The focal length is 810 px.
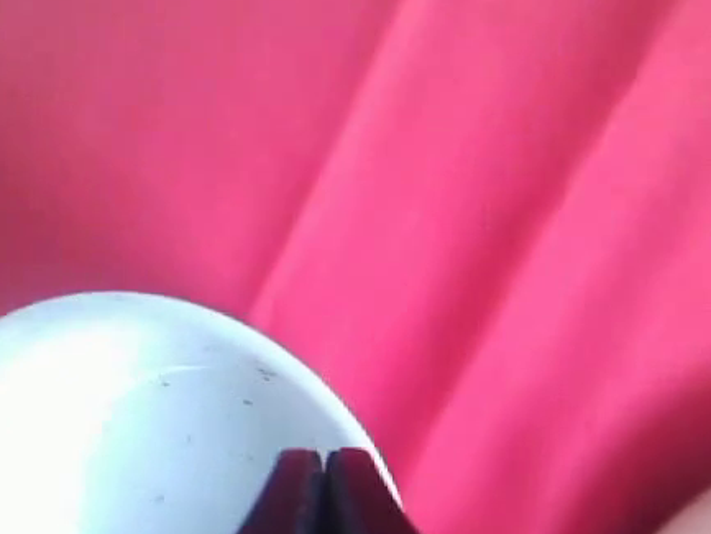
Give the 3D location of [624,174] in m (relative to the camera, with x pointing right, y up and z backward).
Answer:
(0.064, 0.022, -0.196)

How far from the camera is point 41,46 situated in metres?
0.221

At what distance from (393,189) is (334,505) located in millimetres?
120

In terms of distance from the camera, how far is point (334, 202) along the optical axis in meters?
0.210

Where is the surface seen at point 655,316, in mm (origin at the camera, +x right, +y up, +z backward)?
(72, -12, -198)

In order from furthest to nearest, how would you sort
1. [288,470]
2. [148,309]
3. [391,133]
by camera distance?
[391,133], [148,309], [288,470]

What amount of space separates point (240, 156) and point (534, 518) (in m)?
0.121

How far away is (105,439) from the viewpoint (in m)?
0.225

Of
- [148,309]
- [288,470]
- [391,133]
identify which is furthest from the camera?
[391,133]

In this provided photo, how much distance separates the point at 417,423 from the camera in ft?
0.698

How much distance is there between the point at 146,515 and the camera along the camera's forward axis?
8.91 inches

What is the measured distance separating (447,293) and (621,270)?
0.042 m

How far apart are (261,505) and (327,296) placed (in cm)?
11.9

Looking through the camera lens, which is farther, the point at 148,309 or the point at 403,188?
the point at 403,188

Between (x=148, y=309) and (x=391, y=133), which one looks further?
(x=391, y=133)

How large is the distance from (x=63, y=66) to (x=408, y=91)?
0.312ft

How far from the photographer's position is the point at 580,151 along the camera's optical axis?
19.8 cm

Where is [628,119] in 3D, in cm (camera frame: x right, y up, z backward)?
(6.4, 3.5, -19.5)

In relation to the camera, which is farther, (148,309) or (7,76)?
(7,76)

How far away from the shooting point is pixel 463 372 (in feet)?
0.685

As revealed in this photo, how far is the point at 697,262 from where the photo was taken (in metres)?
0.196

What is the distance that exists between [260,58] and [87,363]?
9.2cm

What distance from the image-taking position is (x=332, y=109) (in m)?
0.208
